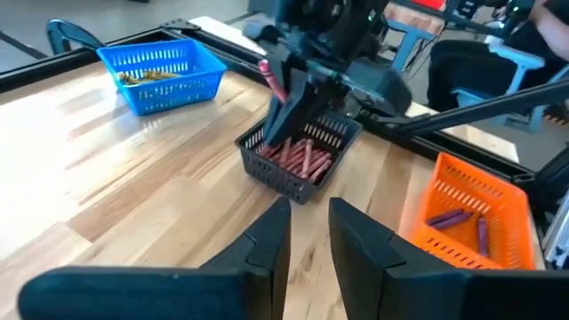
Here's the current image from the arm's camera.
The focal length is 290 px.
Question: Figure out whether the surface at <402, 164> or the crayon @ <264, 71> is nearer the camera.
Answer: The crayon @ <264, 71>

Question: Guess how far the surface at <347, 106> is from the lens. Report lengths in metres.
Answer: Approximately 0.493m

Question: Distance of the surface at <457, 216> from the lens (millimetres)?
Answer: Approximately 377mm

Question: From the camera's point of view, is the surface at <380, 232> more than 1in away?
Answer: Yep

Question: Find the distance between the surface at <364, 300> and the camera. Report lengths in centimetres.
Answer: Approximately 7.0cm

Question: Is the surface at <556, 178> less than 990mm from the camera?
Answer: Yep

